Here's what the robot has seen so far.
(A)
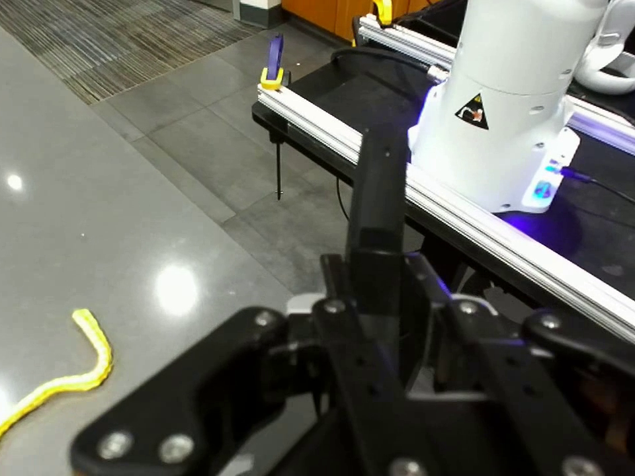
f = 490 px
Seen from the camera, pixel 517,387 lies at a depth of 9 cm.
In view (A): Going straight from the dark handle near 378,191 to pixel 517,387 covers 8 cm.
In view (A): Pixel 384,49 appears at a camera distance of 77 cm.
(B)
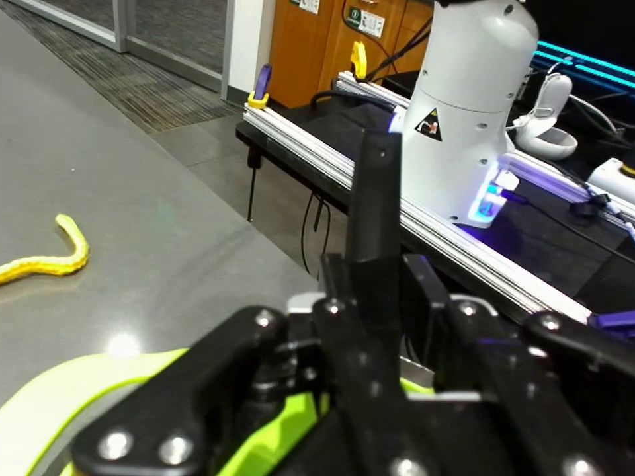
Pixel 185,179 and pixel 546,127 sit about 66 cm from each other.
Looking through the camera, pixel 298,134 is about 69 cm away.
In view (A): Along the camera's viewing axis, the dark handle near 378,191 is 16 cm out.
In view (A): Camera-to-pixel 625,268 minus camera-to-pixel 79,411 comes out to 20 cm.
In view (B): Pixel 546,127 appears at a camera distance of 85 cm.
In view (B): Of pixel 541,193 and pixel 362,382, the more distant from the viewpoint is pixel 541,193.
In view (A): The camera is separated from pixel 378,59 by 75 cm.
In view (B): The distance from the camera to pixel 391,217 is 16 cm.
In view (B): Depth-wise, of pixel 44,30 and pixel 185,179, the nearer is pixel 185,179.
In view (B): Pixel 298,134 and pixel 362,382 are 62 cm apart.
